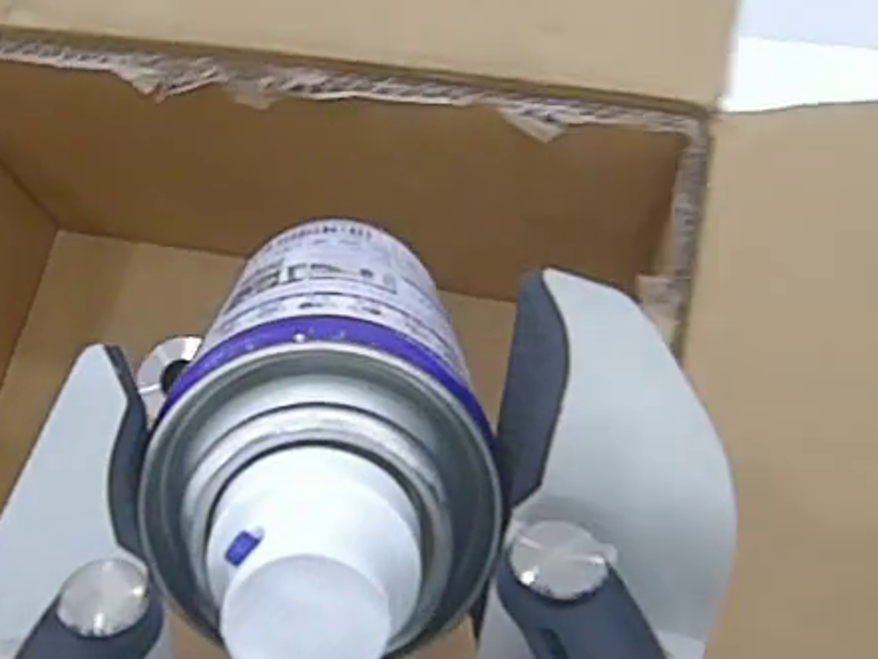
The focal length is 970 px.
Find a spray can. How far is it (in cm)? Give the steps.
Pixel: (321, 488)
Opposite edges: (142, 522), (473, 397)
Size in the image = √((473 − 142)² + (522 − 397)²) = 354 px
Physical size ≈ 3.8 cm
Depth = focal length × physical size ÷ size in the image = 970 × 3.8 ÷ 354 = 10.4 cm
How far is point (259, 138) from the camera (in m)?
0.36
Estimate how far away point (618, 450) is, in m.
0.10
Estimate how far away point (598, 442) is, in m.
0.10
